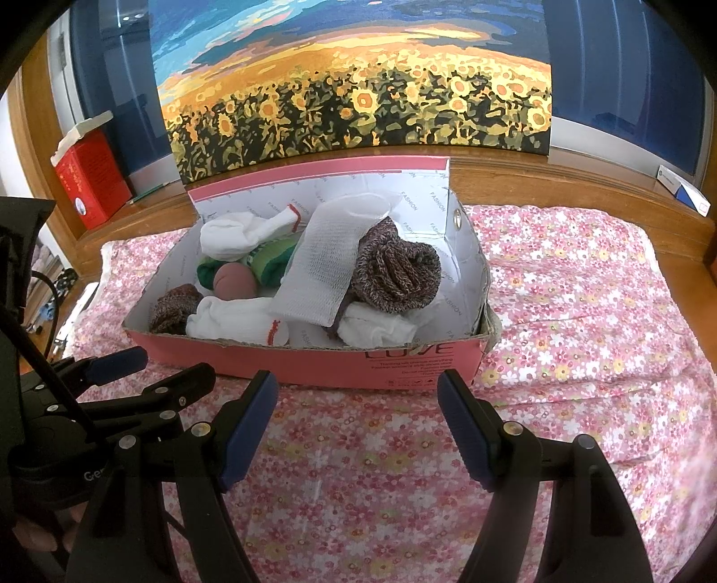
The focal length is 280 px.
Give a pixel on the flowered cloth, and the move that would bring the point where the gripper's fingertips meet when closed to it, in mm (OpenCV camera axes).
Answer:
(582,314), offset (189, -25, 48)

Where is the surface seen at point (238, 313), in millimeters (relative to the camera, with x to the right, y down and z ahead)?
(-79, 8, 168)

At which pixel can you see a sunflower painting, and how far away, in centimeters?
(358, 98), 23.6 centimeters

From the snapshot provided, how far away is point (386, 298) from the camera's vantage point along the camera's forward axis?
150 mm

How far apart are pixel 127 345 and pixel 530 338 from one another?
1.290 feet

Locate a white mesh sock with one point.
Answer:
[322, 273]

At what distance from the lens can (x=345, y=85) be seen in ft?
0.744

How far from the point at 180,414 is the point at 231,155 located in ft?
0.985

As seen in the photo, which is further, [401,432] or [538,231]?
[538,231]

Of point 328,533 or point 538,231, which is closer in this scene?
point 328,533

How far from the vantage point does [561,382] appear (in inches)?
6.07

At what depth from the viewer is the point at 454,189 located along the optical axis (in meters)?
0.255

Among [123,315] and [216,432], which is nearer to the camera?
[216,432]

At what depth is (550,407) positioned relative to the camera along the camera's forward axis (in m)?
0.132

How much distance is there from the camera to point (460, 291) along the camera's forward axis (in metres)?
0.210

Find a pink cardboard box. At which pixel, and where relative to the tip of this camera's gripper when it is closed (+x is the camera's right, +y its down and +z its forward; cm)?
(340,367), offset (-1.1, 0.0, 1.6)

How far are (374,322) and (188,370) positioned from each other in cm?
11.4

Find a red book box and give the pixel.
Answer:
[92,179]

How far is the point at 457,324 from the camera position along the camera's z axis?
7.46 inches

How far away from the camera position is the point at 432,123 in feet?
0.804

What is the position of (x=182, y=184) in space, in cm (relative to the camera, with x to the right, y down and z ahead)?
(-27.2, -17.8, 33.1)

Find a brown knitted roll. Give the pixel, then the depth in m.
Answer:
[399, 273], 0.147 m

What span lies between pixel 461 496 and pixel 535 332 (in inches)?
5.05
